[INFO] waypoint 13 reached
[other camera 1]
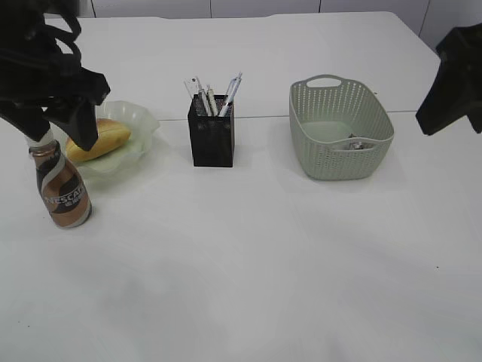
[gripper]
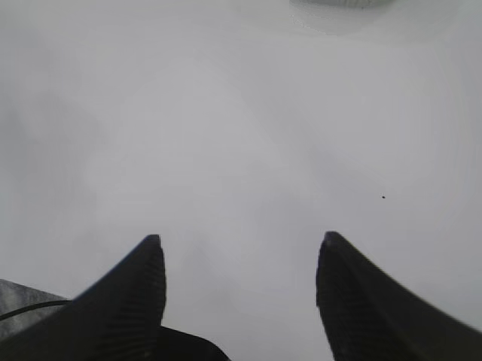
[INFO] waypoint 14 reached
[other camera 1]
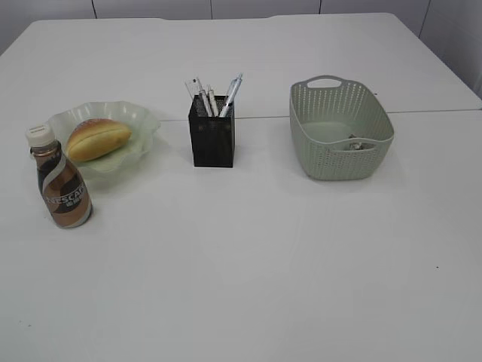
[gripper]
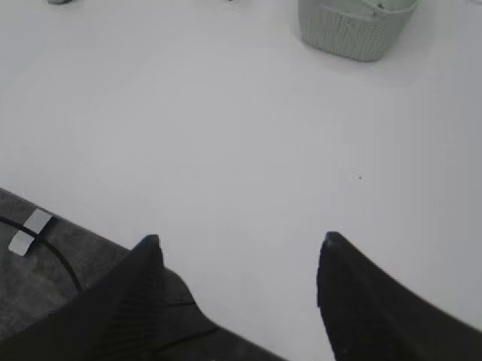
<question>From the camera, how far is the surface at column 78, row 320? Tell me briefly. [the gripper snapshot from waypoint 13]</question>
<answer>I'd estimate 73 mm.</answer>
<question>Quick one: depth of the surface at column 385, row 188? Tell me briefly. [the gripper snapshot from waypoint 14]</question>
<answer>That's 410 mm.</answer>
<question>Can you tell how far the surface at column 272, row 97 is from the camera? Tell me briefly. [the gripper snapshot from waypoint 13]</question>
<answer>It's about 375 mm away.</answer>
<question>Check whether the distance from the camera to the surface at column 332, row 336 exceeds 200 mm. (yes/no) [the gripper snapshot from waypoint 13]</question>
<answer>No</answer>
